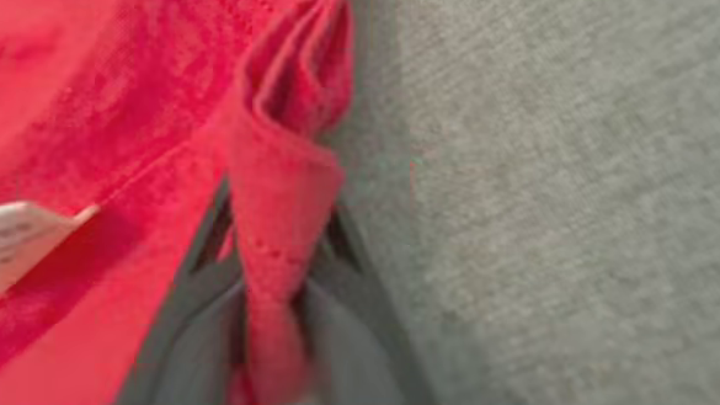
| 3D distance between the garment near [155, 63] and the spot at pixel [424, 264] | 2.6 inches |
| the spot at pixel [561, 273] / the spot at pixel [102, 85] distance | 3.6 inches |
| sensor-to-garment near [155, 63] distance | 4.6 inches |
